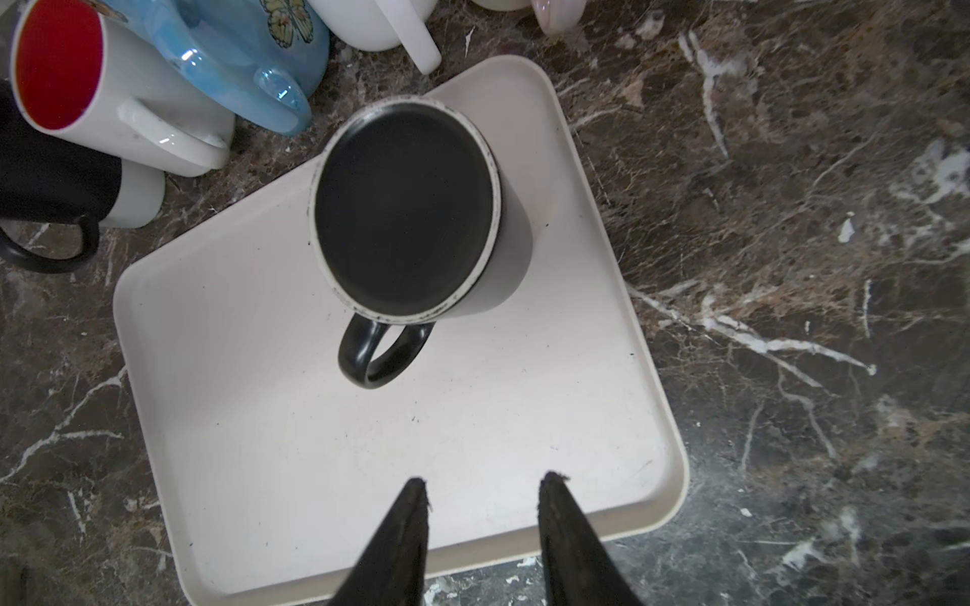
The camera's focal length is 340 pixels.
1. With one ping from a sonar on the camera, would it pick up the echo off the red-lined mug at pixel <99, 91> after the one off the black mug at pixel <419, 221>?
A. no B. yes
B. yes
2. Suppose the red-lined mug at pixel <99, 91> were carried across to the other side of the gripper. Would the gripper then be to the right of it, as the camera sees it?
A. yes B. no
B. no
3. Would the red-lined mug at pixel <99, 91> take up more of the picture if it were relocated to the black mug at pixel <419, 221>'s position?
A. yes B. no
A. yes
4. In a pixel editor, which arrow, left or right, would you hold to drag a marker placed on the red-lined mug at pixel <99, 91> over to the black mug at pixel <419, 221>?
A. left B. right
B. right
